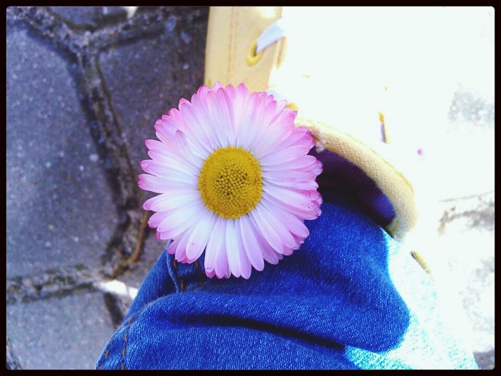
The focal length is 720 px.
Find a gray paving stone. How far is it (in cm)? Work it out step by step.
Pixel: (50, 164)
Edges: (23, 28), (62, 264)
Size in pixels = sqrt((62 - 23)^2 + (264 - 28)^2) = 239 px
Physical size: about 15.7 cm
Depth = focal length * physical size / size in pixels = 720 * 15.7 / 239 = 47.3 cm
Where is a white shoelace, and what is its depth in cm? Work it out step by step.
Pixel: (272, 34)
Edges: (255, 50), (285, 20)
Size in pixels = sqrt((285 - 255)^2 + (50 - 20)^2) = 42 px
Physical size: about 2.4 cm
Depth = focal length * physical size / size in pixels = 720 * 2.4 / 42 = 41.1 cm
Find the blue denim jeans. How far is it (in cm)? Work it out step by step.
Pixel: (294, 310)
Edges: (116, 331), (434, 297)
Size in pixels = sqrt((434 - 116)^2 + (331 - 297)^2) = 320 px
Physical size: about 14.8 cm
Depth = focal length * physical size / size in pixels = 720 * 14.8 / 320 = 33.3 cm
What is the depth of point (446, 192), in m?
0.484
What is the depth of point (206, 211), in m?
0.325
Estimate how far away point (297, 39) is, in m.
0.410
